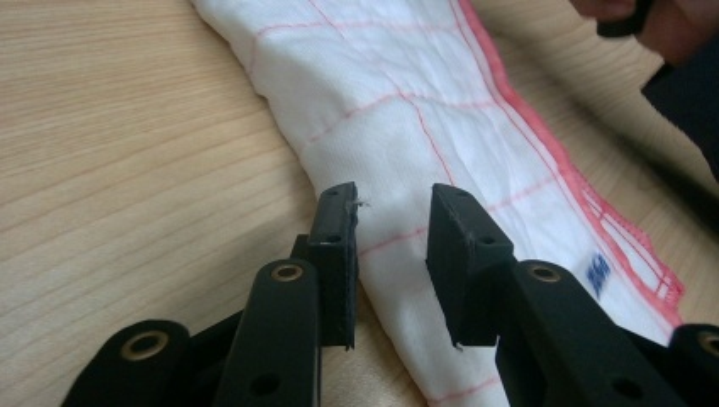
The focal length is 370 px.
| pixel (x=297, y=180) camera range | 14 cm |
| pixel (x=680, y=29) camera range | 18 cm |
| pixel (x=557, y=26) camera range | 28 cm |
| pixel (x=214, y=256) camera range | 11 cm |
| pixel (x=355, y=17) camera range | 17 cm |
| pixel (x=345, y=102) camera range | 12 cm |
